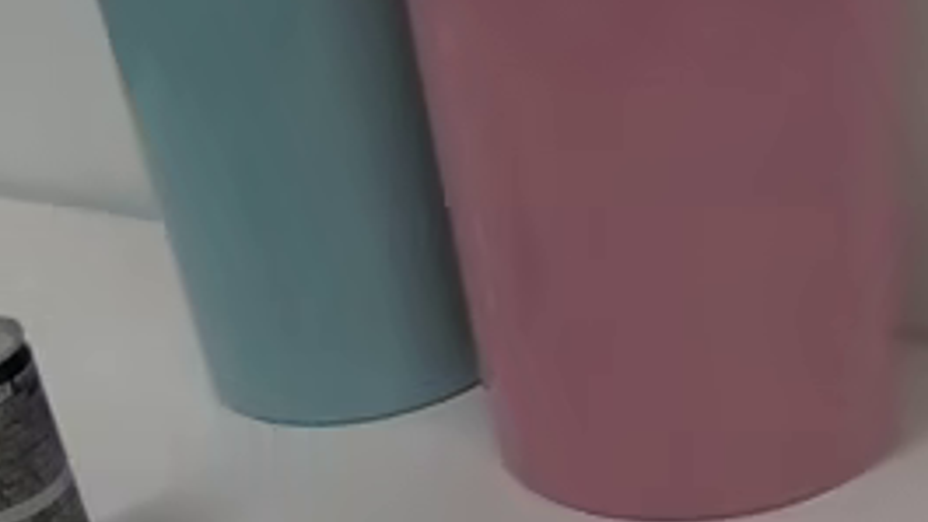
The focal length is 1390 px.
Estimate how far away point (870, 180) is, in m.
0.422
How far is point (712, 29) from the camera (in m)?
0.382
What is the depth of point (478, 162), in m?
0.443
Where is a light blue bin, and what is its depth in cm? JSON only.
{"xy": [260, 36], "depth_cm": 49.7}
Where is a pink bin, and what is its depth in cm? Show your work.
Position in the image: (663, 85)
Opposite edges: (451, 188), (894, 99)
Size in pixels = √((894 − 451)² + (188 − 99)²) = 452 px
Physical size ≈ 13.9 cm
Distance = focal length × physical size ÷ size in pixels = 1390 × 13.9 ÷ 452 = 42.7 cm
